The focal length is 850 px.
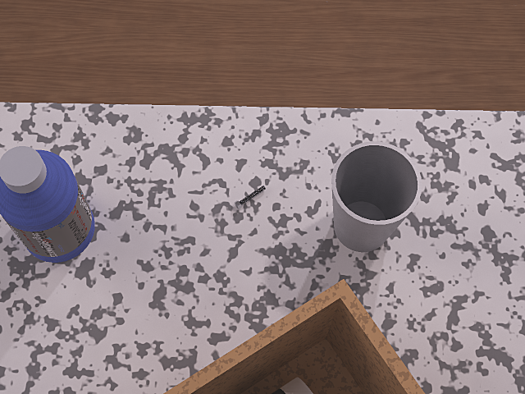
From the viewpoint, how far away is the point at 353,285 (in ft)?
2.228

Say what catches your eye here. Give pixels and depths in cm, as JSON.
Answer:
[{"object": "bolt", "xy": [248, 197], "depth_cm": 70.2}, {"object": "bottle", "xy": [44, 204], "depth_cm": 59.9}]

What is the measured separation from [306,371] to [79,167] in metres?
0.253

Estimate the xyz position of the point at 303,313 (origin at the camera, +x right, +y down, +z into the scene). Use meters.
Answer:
(0.026, 0.075, 0.547)

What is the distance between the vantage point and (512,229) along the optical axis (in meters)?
0.698

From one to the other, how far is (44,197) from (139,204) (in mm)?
118

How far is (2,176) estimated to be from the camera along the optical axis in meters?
0.578

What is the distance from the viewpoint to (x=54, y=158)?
0.616 m

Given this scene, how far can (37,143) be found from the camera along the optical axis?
723 mm

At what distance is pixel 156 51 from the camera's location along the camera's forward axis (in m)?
1.753

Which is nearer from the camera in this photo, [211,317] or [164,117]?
[211,317]

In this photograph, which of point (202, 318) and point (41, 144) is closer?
point (202, 318)

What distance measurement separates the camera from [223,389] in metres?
0.583

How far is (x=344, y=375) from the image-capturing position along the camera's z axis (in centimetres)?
64.9

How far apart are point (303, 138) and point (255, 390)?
8.55 inches

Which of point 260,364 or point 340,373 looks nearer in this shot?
point 260,364

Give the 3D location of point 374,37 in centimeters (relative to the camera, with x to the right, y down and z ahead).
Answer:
(23.3, -33.2, 177.2)

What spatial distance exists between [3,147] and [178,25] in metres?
1.104
